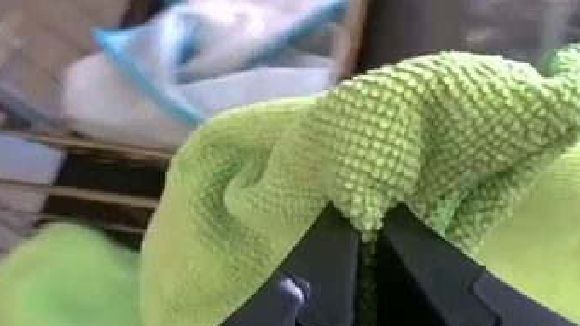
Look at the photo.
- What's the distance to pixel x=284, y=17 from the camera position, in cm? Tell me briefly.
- Around 36.7 cm.
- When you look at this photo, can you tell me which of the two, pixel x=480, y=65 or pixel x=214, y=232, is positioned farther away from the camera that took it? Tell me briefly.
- Pixel x=214, y=232 lies farther out.
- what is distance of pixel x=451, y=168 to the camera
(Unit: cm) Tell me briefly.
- Close to 9.9 cm.
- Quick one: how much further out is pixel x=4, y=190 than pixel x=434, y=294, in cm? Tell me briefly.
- My estimate is 66.8 cm.
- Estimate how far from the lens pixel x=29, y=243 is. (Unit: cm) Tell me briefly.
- Depth: 29.4 cm.
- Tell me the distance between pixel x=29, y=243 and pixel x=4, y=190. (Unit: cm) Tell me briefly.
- Estimated: 50.1 cm.
